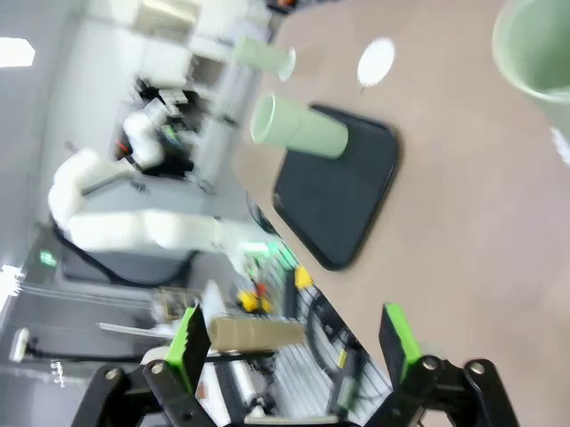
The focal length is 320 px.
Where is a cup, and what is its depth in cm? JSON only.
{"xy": [283, 124], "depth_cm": 49.1}
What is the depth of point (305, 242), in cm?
61.2
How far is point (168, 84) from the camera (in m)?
3.619
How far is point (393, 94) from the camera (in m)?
0.476
